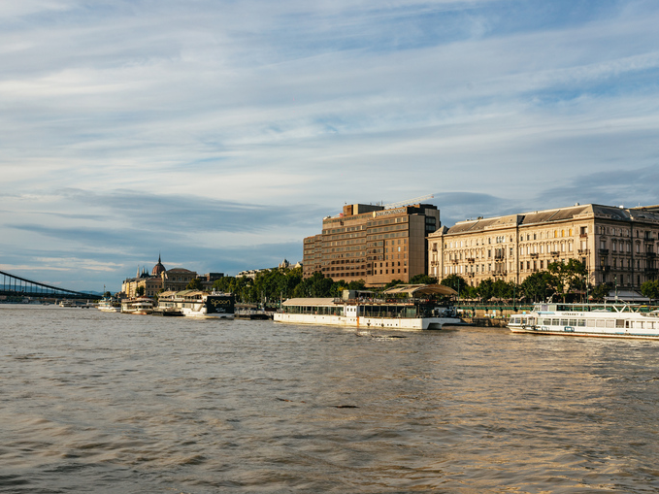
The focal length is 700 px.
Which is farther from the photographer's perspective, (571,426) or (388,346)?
(388,346)

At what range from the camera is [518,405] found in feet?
112

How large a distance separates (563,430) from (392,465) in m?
9.42

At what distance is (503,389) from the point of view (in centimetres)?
3957

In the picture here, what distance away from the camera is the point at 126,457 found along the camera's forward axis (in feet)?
74.6

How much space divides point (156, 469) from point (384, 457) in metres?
7.36

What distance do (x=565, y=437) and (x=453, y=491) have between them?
9187mm

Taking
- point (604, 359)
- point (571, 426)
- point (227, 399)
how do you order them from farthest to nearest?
point (604, 359) > point (227, 399) > point (571, 426)

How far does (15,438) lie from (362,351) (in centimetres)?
4412

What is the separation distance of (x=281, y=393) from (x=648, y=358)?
39902mm

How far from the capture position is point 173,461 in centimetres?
2241

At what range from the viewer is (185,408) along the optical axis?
32.1 m

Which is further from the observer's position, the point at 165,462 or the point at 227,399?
the point at 227,399

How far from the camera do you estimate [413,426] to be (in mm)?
28489

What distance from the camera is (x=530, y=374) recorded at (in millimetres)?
48067

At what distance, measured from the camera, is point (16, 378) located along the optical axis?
4173 cm

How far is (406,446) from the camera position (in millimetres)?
24827

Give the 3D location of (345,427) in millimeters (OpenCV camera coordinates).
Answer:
(660, 7235, 28046)

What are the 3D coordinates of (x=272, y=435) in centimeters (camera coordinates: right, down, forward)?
(-217, 713, 2648)

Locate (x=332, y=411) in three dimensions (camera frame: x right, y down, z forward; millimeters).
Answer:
(132, 7475, 31886)

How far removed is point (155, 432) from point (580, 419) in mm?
17955

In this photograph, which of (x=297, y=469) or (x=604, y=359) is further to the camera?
(x=604, y=359)

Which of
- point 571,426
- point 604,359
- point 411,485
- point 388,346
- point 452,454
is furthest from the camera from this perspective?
point 388,346
